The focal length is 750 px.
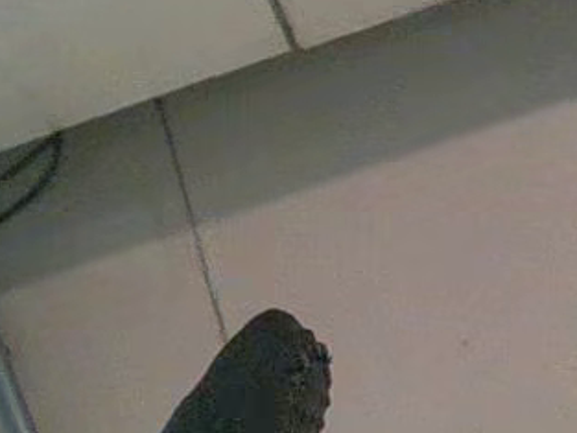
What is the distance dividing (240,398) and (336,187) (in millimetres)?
639

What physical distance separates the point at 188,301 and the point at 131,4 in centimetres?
28.8

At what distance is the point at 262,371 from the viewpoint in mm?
83

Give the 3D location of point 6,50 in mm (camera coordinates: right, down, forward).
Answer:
(-186, -109, 544)

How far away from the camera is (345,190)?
27.95 inches

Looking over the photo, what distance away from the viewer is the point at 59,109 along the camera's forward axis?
0.635 m

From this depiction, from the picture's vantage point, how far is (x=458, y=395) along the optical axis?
635mm

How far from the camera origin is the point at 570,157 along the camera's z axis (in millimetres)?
665

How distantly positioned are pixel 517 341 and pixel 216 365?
1.956ft

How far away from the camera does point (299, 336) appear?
0.092 m

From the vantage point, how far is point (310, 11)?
58.9 cm

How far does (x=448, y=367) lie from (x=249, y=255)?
215mm

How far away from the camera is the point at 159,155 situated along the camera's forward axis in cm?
76.0

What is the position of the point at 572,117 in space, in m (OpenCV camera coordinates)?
(0.265, -0.094, 0.675)

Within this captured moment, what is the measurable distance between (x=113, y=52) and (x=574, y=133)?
1.320 ft

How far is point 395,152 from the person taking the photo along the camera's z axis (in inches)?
27.89

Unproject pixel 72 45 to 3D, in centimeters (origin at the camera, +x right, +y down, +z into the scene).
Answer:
(-14.7, -11.7, 55.8)

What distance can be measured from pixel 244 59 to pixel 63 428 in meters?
0.374
